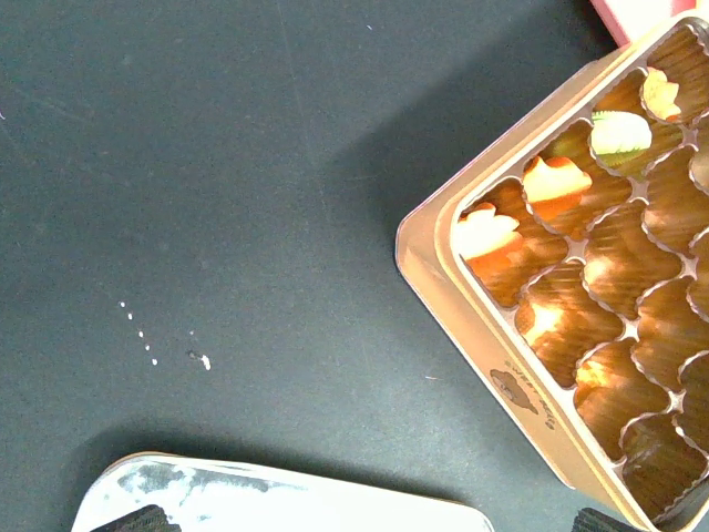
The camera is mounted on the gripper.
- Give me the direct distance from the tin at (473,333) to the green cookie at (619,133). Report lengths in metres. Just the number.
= 0.113
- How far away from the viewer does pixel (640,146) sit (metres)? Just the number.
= 0.221
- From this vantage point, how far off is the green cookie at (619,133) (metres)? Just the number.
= 0.215
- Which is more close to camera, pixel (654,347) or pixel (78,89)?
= pixel (78,89)
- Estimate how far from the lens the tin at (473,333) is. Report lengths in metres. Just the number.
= 0.210
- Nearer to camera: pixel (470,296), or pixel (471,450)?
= pixel (470,296)
